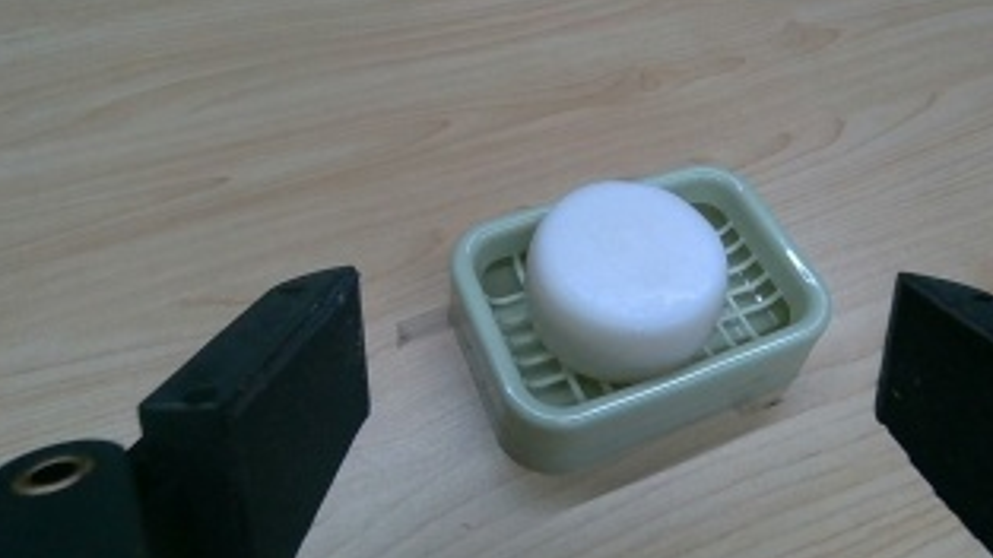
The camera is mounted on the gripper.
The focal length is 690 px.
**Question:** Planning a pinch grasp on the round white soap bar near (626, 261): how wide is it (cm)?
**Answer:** 6.1 centimeters

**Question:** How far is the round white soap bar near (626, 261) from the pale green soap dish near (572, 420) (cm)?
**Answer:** About 5.1 centimeters apart.

